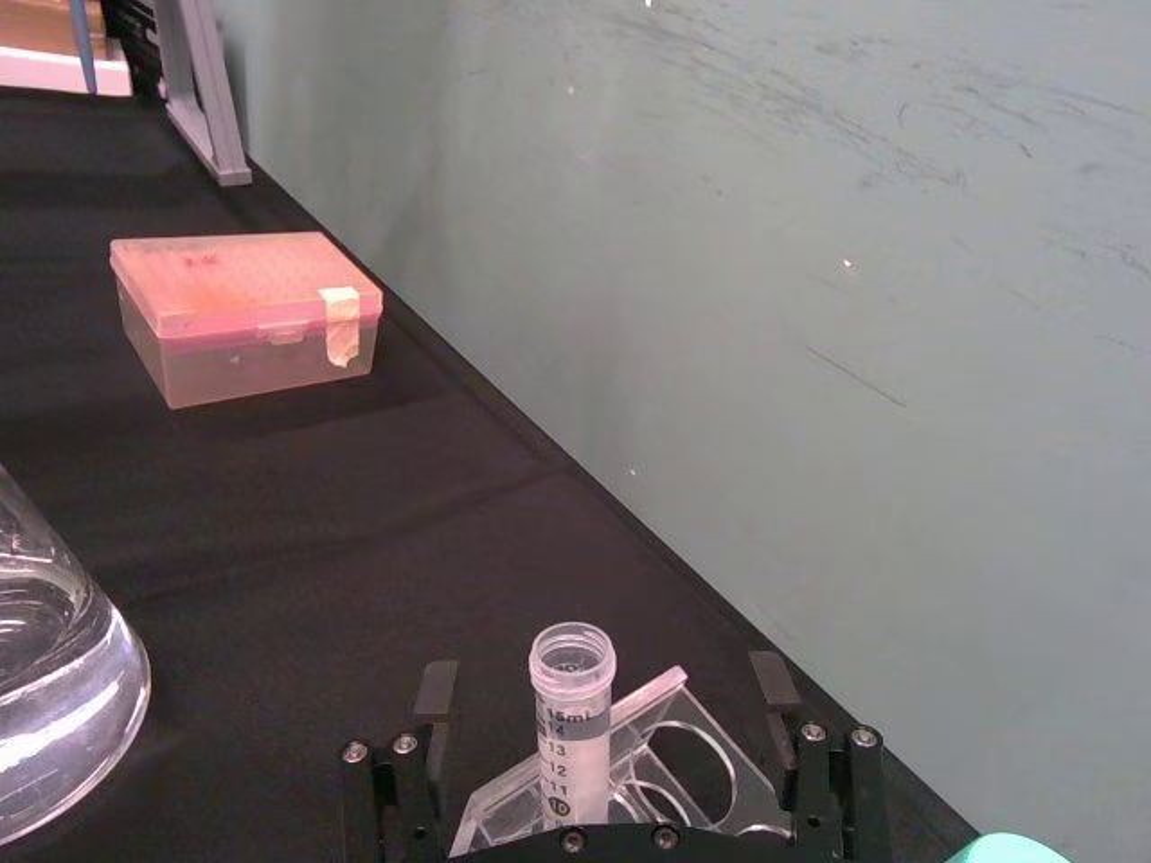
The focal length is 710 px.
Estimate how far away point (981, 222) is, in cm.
53.7
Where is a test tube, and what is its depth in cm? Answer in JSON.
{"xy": [572, 655], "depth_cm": 15.8}
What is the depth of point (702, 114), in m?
0.688
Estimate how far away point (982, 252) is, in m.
0.541
